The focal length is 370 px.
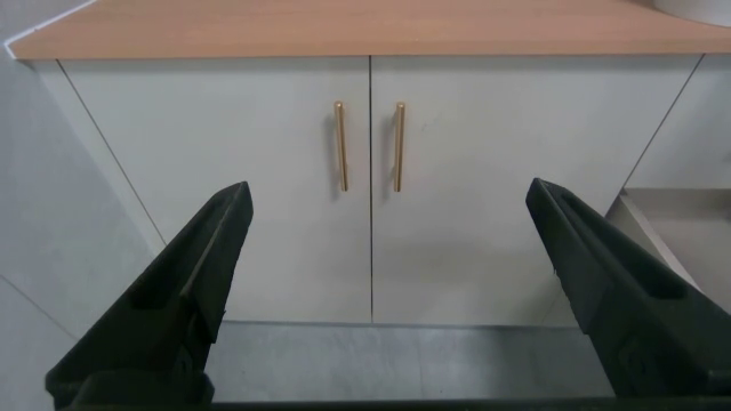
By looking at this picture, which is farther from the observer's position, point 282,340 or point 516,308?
point 282,340

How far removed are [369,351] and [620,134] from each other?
76.9cm

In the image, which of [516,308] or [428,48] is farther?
[516,308]

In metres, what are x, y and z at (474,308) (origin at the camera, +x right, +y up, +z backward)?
(0.261, -0.232, -0.882)

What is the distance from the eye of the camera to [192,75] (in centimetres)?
48.3

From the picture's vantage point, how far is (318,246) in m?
0.72

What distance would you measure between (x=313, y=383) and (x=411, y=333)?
0.957ft

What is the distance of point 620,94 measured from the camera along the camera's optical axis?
488 mm

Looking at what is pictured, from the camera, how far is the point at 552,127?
1.728 ft

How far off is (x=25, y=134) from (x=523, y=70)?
2.117ft

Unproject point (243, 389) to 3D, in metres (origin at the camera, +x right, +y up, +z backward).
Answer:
(-0.309, -0.457, -0.944)

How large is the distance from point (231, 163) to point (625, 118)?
1.908ft

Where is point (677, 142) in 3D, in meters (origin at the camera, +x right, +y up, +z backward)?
(0.463, 0.103, -0.541)

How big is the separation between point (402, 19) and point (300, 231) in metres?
0.39

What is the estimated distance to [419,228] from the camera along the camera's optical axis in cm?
68.7

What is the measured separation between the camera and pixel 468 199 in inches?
24.80

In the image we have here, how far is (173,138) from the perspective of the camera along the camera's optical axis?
1.817 ft

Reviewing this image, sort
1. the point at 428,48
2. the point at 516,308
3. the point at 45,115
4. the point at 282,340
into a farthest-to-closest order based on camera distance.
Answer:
the point at 282,340
the point at 516,308
the point at 45,115
the point at 428,48

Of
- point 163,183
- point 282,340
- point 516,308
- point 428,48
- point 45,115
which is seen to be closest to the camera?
point 428,48

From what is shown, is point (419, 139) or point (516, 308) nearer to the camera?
point (419, 139)

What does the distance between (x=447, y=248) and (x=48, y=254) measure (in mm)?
640

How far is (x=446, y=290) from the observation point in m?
0.83

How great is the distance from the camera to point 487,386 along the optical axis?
936 mm
